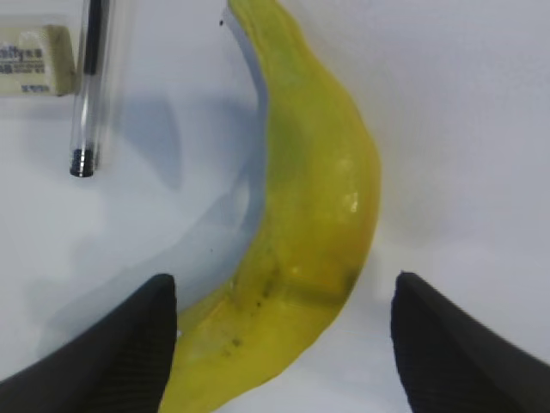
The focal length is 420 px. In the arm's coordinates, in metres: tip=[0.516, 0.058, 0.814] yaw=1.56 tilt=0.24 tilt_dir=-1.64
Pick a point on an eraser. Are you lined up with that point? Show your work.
Eraser: at (34, 58)
Spot straight below the gripper: (284, 304)
Offset right in the image: about -0.088 m
Offset up in the image: about 0.065 m
Image right, in the arm's axes = (cos(yaw), sin(yaw)) = (cos(1.56), sin(1.56)) = (0.011, 1.000)
Image up, in the arm's axes = (-sin(yaw), cos(yaw)) = (-1.000, 0.011)
Move = offset right * image right + offset up * image up = -0.088 * (0.011, 1.000) + 0.065 * (-1.000, 0.011) = (-0.066, -0.087) m
Goal = tip + move = (0.516, 0.058) + (-0.066, -0.087) = (0.450, -0.029) m
Length of the move = sqrt((-0.066)^2 + (-0.087)^2) = 0.109 m
Lined up (within 0.02 m)? 0.109 >= 0.02, so no
